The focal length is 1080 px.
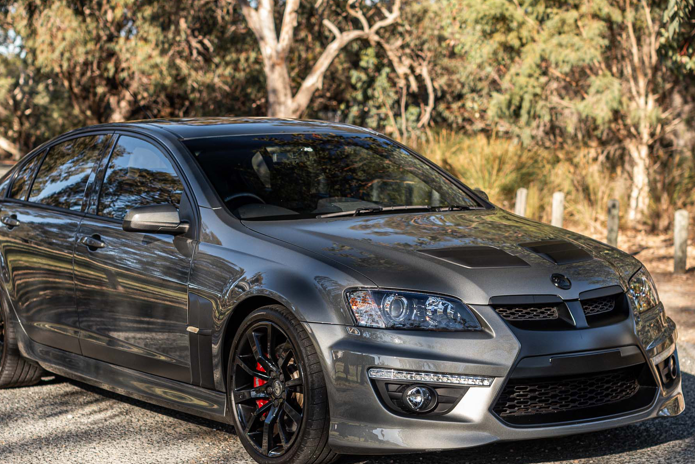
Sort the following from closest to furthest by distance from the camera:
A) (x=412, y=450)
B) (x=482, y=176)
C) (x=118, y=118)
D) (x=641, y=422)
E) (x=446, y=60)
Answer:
(x=412, y=450) < (x=641, y=422) < (x=482, y=176) < (x=446, y=60) < (x=118, y=118)

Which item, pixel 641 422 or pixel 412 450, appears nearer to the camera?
pixel 412 450

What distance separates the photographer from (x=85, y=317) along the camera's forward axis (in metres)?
6.28

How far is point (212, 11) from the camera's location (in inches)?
1288

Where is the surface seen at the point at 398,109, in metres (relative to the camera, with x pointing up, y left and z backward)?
(4.06, -1.70, -35.96)

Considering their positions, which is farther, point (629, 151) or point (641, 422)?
point (629, 151)

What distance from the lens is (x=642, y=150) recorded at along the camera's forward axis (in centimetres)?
1854

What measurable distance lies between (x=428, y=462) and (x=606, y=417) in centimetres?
92

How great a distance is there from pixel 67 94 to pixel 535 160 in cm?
3763

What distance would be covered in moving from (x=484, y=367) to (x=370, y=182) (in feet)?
6.21

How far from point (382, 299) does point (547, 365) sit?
79 cm

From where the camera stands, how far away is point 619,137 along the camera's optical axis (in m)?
19.5

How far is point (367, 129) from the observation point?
23.5 feet

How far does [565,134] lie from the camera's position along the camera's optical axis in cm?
2133

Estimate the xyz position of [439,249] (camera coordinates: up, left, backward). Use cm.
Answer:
(-8, -44, -520)

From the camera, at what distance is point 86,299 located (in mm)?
6254

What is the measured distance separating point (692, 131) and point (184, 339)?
1480 cm

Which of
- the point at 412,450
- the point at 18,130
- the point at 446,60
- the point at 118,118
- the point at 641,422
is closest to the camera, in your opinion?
the point at 412,450

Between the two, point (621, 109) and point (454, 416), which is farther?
point (621, 109)

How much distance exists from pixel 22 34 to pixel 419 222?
104 ft

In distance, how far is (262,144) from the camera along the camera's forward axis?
20.6 ft

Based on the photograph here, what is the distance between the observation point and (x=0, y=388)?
7170mm

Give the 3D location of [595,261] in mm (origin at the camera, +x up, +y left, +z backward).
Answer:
(-144, -1232, -5384)
